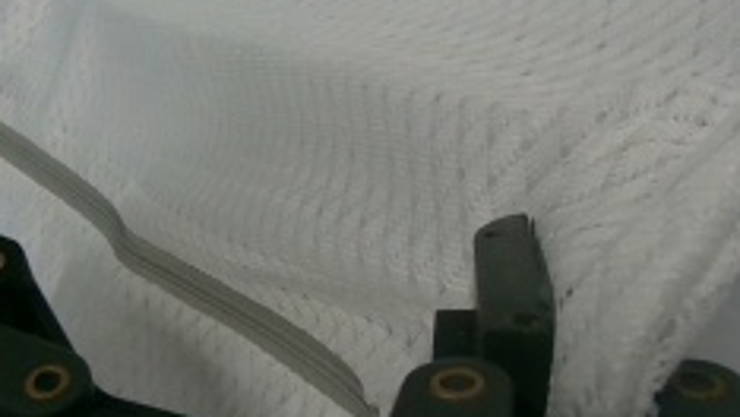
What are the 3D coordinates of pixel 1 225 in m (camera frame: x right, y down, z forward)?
(-0.146, 0.008, 0.302)

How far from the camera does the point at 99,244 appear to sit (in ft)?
0.817

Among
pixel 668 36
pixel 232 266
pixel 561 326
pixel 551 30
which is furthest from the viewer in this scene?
pixel 232 266

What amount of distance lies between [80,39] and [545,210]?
25.1cm

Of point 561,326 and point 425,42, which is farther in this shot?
point 425,42

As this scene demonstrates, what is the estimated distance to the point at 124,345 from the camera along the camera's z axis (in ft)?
0.733

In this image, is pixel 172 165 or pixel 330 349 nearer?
pixel 330 349

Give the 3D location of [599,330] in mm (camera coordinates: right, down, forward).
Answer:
(27, 14, 76)

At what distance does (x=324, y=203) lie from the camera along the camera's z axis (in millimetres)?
181

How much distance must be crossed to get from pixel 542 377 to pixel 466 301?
0.184 ft

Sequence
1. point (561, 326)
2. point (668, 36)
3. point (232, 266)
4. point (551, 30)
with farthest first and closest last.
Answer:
point (232, 266), point (551, 30), point (668, 36), point (561, 326)

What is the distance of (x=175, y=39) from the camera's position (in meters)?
0.255

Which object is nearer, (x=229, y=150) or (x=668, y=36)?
(x=668, y=36)

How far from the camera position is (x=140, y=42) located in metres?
0.272

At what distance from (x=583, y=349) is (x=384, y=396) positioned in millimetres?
78

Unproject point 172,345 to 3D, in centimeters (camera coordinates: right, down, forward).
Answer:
(-5.6, 4.0, 20.9)

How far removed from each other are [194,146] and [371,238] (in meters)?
0.090

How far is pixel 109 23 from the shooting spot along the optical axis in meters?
0.293

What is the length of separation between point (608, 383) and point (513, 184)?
0.067 meters

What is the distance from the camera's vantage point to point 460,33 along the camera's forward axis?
0.574 ft

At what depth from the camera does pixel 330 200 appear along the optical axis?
0.590 feet

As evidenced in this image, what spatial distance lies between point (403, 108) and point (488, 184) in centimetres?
3.8

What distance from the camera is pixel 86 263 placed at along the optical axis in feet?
0.823
